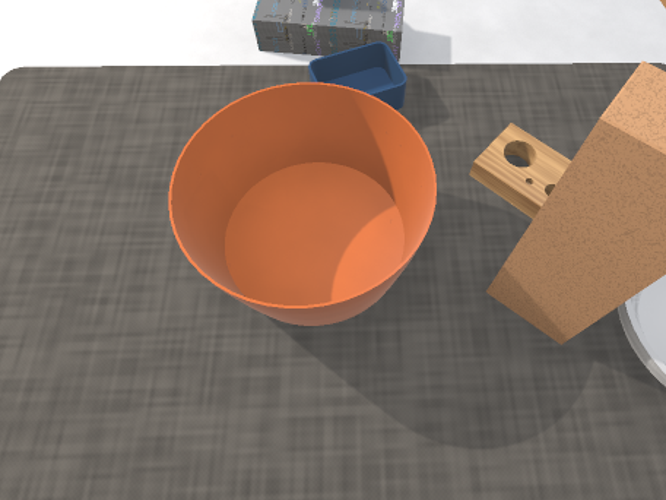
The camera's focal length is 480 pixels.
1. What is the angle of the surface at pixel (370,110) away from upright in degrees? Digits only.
8
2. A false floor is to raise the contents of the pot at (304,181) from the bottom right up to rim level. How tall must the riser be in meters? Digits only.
0.07
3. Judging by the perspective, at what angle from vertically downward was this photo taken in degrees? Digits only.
26
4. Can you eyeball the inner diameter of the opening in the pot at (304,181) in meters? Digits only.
0.15
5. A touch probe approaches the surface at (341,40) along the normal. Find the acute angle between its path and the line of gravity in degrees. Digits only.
90
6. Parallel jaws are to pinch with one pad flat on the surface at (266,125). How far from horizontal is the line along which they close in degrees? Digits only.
9
